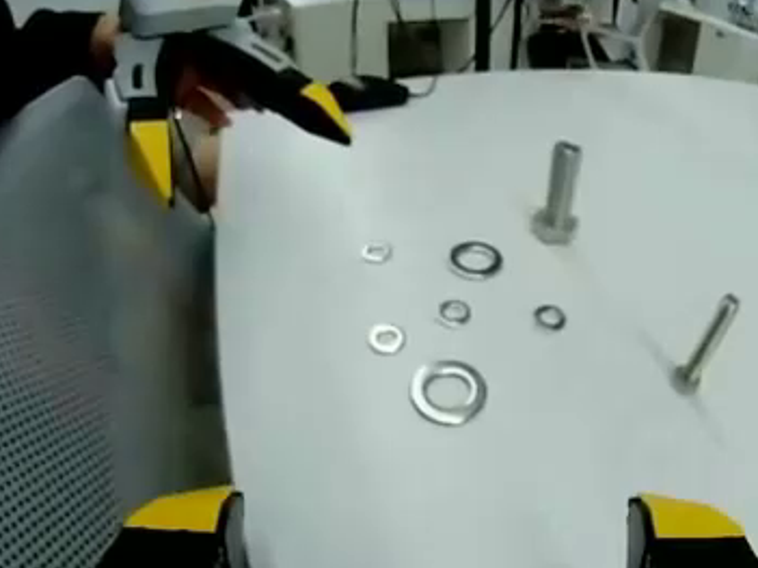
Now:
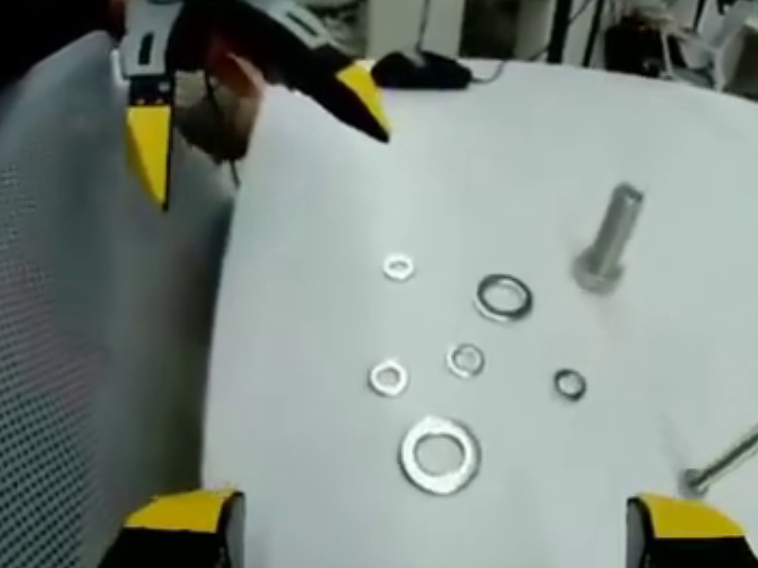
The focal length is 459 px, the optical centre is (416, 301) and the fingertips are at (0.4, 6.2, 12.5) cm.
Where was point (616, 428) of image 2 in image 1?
[599, 351]
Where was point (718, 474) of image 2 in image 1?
[704, 357]
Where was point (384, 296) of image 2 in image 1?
[367, 277]
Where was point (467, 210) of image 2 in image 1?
[428, 197]
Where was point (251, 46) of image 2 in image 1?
[220, 77]
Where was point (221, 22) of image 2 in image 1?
[193, 56]
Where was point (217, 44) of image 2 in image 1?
[188, 78]
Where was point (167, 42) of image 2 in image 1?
[154, 71]
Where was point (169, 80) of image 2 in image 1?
[162, 101]
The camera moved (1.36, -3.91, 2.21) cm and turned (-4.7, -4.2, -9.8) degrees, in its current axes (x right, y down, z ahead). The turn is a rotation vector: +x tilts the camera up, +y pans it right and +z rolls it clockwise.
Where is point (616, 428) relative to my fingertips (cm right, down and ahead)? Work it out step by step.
In image 1: (599, 351)
Lens distortion: too large to triangulate
Depth by eye ≈ 20.5 cm
Right of the camera ≈ 9.8 cm
Down from the camera ≈ 6.3 cm
From the fingertips = (right, down, depth) - fingertips = (9.8, 6.3, 20.5) - (0.4, 6.2, 12.5) = (9.4, 0.1, 8.0) cm
Between the fingers? no
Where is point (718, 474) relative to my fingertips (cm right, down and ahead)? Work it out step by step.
In image 1: (704, 357)
Lens distortion: too large to triangulate
Depth by eye ≈ 16.3 cm
Right of the camera ≈ 13.5 cm
Down from the camera ≈ 7.8 cm
From the fingertips = (right, down, depth) - fingertips = (13.5, 7.8, 16.3) - (0.4, 6.2, 12.5) = (13.1, 1.6, 3.8) cm
Between the fingers? no
